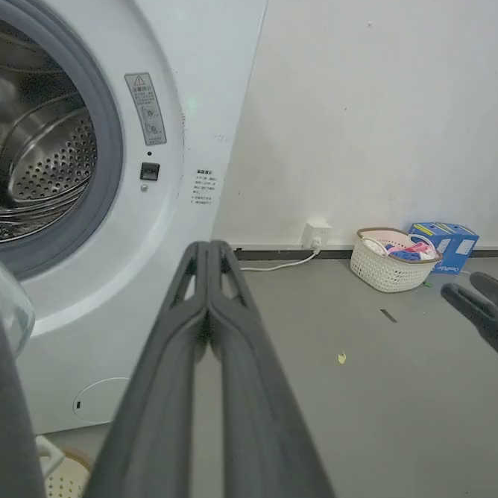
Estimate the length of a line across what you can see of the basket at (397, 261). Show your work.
Real size ≈ 28.1 cm
Edges: (352, 251), (431, 270)
Size in pixels = sqrt((431 - 352)^2 + (270 - 251)^2) = 81 px
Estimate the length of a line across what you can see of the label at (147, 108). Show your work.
Real size ≈ 8.0 cm
Edges: (136, 73), (159, 144)
Size in pixels = sqrt((159 - 136)^2 + (144 - 73)^2) = 75 px
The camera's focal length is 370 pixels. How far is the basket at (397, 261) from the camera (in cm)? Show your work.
Depth = focal length * real size / size in pixels = 370 * 28.1 / 81 = 128.4 cm
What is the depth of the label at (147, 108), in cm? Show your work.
Depth = focal length * real size / size in pixels = 370 * 8.0 / 75 = 39.5 cm
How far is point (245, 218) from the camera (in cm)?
119.3
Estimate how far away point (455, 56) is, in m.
1.14
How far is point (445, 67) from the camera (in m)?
1.14
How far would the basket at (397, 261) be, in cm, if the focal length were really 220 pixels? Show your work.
Depth = focal length * real size / size in pixels = 220 * 28.1 / 81 = 76.3 cm
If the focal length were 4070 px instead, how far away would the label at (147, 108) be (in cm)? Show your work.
Depth = focal length * real size / size in pixels = 4070 * 8.0 / 75 = 434.1 cm
